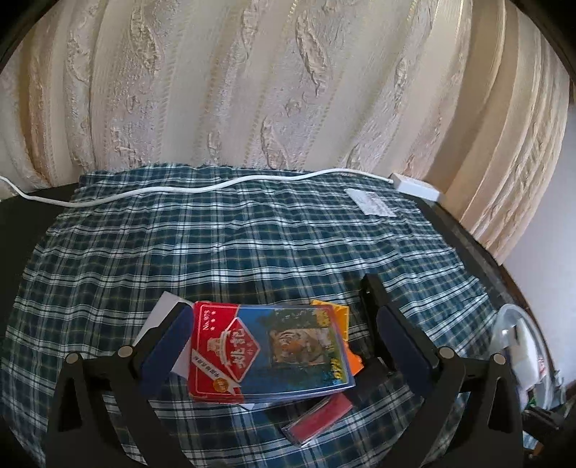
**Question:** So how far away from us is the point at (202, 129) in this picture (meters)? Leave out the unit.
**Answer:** 0.287

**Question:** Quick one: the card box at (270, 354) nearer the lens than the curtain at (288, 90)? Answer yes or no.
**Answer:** yes

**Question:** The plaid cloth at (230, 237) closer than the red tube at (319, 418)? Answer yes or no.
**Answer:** no

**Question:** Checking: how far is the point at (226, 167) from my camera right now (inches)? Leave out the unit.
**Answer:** 14.0

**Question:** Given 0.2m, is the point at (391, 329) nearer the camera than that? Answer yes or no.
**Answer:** yes

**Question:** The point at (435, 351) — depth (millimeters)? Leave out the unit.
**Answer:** 60

